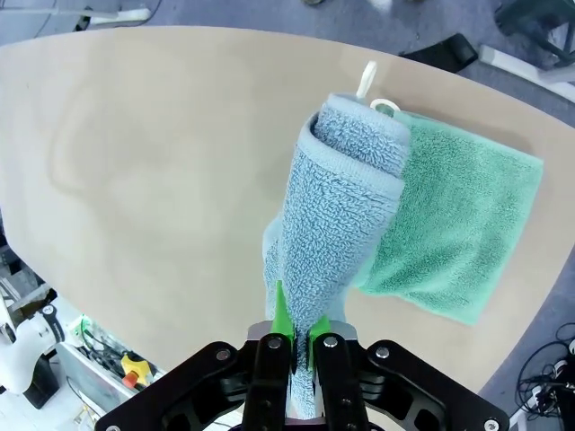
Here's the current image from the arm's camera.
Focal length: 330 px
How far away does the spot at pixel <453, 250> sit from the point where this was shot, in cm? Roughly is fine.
Around 29 centimeters.
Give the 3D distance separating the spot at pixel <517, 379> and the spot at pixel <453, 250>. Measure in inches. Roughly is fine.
It comes to 62 inches.
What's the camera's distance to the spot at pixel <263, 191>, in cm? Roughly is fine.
It's about 37 centimeters away.
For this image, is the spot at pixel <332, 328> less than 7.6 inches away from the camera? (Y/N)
Y
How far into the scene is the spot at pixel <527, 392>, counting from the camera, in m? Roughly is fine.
That's 1.20 meters.
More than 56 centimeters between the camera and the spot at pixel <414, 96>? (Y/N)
N
